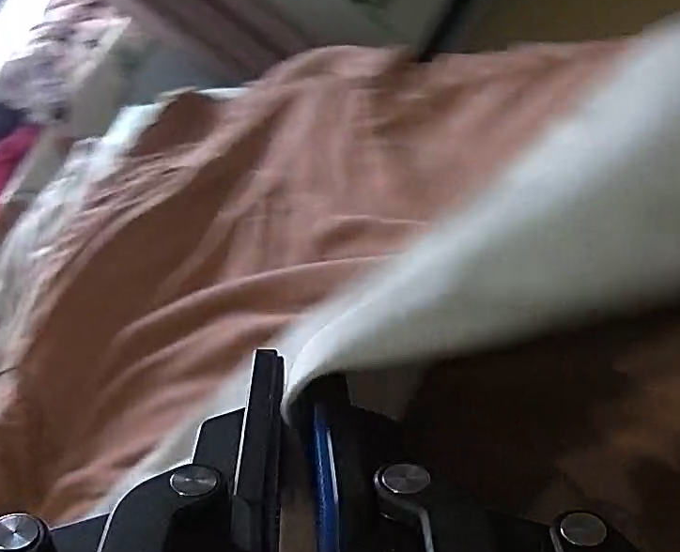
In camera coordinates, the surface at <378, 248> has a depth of 38.5 cm.
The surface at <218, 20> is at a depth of 140.0 cm.
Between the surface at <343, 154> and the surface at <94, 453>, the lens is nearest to the surface at <343, 154>.
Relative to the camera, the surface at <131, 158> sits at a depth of 86.0 cm.
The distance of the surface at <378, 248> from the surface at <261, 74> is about 123.3 cm.
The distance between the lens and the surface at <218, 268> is 55.0 cm.
